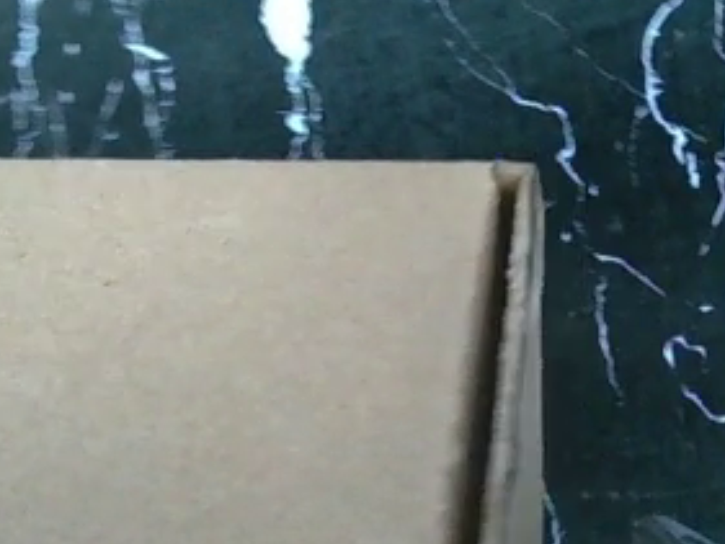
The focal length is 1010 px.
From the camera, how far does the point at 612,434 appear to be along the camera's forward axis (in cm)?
22.4

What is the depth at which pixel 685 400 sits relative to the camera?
22.0cm

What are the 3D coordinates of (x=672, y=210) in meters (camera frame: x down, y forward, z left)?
(-0.013, 0.222, -0.067)

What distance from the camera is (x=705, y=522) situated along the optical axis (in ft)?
0.72

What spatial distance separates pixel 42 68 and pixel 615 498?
0.569 feet

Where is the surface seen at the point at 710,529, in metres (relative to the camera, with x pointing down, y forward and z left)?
(0.057, 0.218, -0.078)

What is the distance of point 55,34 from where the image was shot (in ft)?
0.85

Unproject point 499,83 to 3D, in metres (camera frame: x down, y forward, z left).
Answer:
(-0.041, 0.232, -0.031)

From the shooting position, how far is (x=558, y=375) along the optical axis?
0.23m

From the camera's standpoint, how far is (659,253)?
8.77 inches

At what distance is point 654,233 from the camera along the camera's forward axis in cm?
22.3

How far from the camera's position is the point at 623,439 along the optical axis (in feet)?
0.73

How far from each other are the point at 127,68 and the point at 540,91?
10.0cm

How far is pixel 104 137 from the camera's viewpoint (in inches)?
10.05
